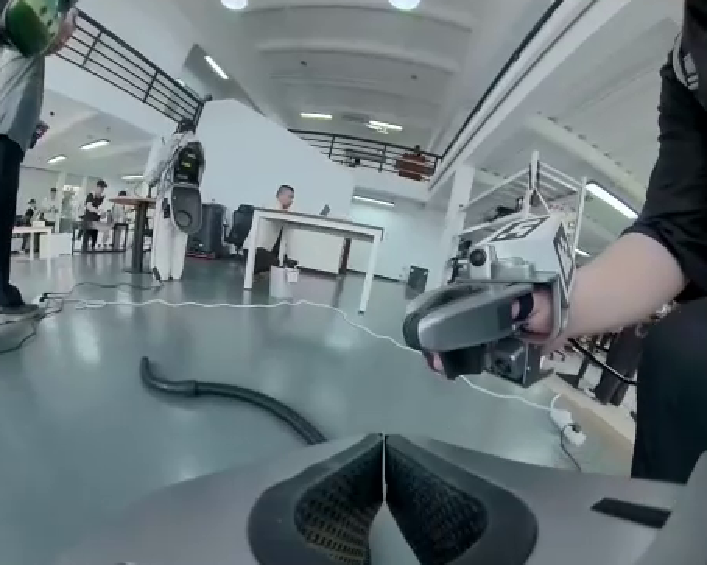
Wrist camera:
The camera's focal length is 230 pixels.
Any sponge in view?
no
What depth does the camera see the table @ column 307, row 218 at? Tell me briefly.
The camera is 2.06 m from the table @ column 307, row 218.
